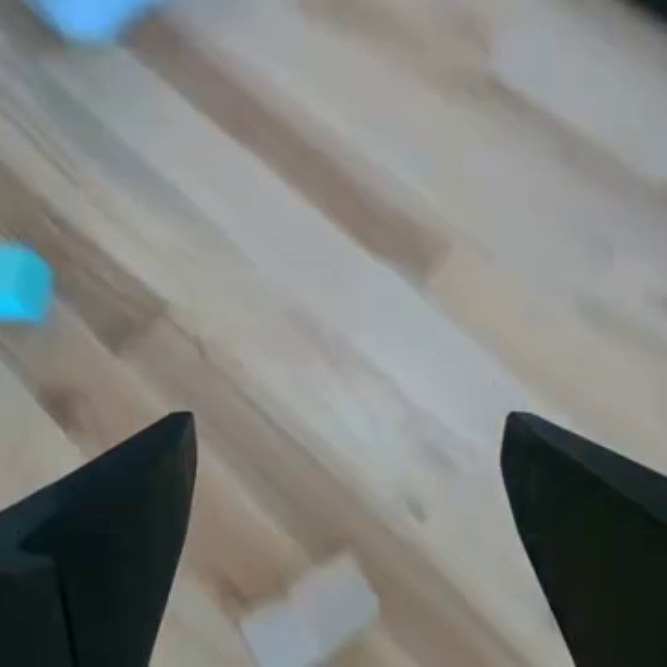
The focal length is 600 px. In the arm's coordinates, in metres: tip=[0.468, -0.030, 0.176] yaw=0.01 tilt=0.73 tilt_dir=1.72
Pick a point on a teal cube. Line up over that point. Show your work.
Teal cube: pixel (6, 280)
Spot straight below the gripper: (366, 513)
Offset right in the image ≈ -0.171 m
Offset up in the image ≈ 0.107 m
Image right, in the arm's axes = (cos(yaw), sin(yaw)) = (cos(0.01), sin(0.01)) = (1.000, 0.010)
Image up, in the arm's axes = (-sin(yaw), cos(yaw)) = (-0.010, 1.000)
Move = offset right * image right + offset up * image up = -0.171 * (1.000, 0.010) + 0.107 * (-0.010, 1.000) = (-0.172, 0.105) m
Goal = tip + move = (0.468, -0.030) + (-0.172, 0.105) = (0.296, 0.075) m
Length of the move = sqrt((-0.172)^2 + 0.105^2) = 0.202 m
Lined up already (within 0.02 m)? 0.202 >= 0.02, so no
